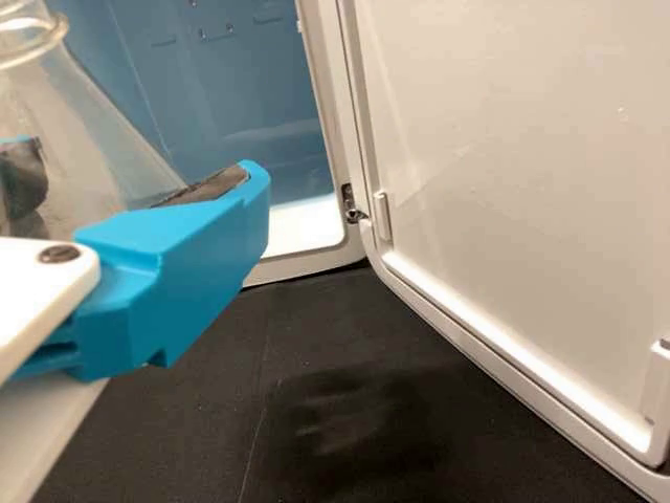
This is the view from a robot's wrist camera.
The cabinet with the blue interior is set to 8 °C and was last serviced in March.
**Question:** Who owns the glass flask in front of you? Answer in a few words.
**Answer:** Can't tell from the photo

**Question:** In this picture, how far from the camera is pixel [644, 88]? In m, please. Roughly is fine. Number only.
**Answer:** 0.13

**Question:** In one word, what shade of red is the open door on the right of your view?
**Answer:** White

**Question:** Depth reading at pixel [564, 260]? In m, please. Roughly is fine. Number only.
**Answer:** 0.18

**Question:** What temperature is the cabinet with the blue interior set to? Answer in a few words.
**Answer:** 8 °C

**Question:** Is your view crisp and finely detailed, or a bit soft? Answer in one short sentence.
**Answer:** The view is a bit soft, with fine detail smeared.

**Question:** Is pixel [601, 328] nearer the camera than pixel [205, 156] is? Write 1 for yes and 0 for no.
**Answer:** 1

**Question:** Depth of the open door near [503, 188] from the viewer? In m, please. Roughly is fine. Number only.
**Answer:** 0.20

